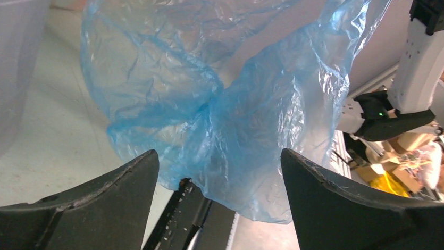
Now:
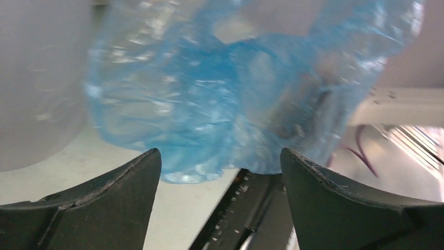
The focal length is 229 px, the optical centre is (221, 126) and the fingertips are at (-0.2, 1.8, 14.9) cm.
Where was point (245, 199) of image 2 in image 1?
[190, 199]
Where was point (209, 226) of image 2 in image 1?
[159, 228]
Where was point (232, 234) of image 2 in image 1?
[181, 232]
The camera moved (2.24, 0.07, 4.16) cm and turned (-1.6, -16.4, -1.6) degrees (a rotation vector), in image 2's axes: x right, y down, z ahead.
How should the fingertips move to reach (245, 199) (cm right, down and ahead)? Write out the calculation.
Match in image 1: (190, 199)
Lens distortion: small
Corrected for the turn = (190, 199) rotated by (1.6, 16.4, 1.6) degrees = (254, 192)
Shift in x = 254 - 245 = 9 px, too small to triangulate
Estimated depth ~ 39.3 cm
Right of the camera = (x - centre x) * depth / focal length = (245 - 221) * 39.3 / 229 = 4.1 cm
Down from the camera = (y - centre y) * depth / focal length = (199 - 126) * 39.3 / 229 = 12.5 cm
Offset = (right, down, depth) - fingertips = (4.1, 12.5, 39.3) - (-0.2, 1.8, 14.9) = (4.3, 10.7, 24.4) cm
Is that point where the fingertips would close? no
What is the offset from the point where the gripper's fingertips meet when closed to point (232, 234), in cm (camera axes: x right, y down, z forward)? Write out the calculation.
Match in image 1: (181, 232)
Lens distortion: small, but the parallax is too slight for a reliable depth
Estimated depth ~ 35.5 cm
Right of the camera = (x - centre x) * depth / focal length = (232 - 221) * 35.5 / 229 = 1.7 cm
Down from the camera = (y - centre y) * depth / focal length = (234 - 126) * 35.5 / 229 = 16.7 cm
Offset = (right, down, depth) - fingertips = (1.7, 16.7, 35.5) - (-0.2, 1.8, 14.9) = (1.9, 14.9, 20.6) cm
Is that point where the fingertips would close? no
